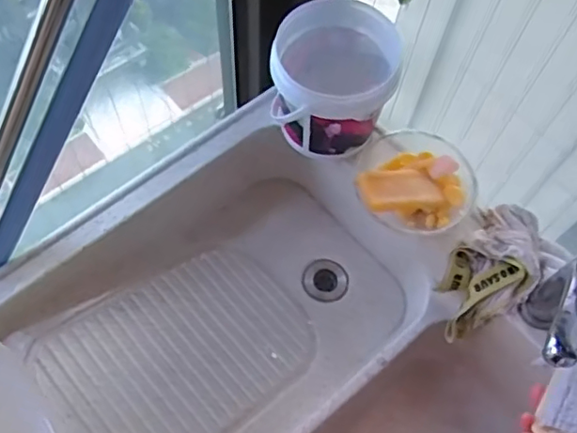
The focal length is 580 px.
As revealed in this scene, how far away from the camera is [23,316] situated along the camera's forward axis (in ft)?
2.181

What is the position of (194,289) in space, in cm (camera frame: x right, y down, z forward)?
(-12.5, 9.8, 76.7)

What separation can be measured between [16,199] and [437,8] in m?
0.642

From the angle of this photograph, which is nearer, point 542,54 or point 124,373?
point 124,373

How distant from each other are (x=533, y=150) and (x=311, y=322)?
420 mm

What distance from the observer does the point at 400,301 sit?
79.4 cm

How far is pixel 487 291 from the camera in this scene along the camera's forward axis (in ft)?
2.209

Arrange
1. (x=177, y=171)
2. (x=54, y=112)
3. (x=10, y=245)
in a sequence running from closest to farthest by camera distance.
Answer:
1. (x=54, y=112)
2. (x=10, y=245)
3. (x=177, y=171)

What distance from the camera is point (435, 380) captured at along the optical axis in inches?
31.79

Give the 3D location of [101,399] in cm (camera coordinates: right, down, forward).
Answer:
(-21.3, 20.9, 64.5)

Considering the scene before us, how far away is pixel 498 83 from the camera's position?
864 millimetres

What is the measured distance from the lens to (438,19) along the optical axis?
0.894 metres

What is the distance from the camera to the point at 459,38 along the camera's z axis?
88.2 centimetres

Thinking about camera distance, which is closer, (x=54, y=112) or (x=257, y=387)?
(x=54, y=112)

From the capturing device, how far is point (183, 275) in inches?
30.42

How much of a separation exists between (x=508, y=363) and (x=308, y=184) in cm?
37.5

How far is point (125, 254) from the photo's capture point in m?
0.739

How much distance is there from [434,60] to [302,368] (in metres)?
0.532

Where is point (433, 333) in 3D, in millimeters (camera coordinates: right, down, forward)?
(205, 167, 816)

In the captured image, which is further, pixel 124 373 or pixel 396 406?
pixel 396 406

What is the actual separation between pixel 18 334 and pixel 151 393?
0.558 feet

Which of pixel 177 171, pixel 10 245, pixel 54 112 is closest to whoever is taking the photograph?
pixel 54 112

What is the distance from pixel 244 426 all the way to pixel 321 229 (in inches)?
12.22
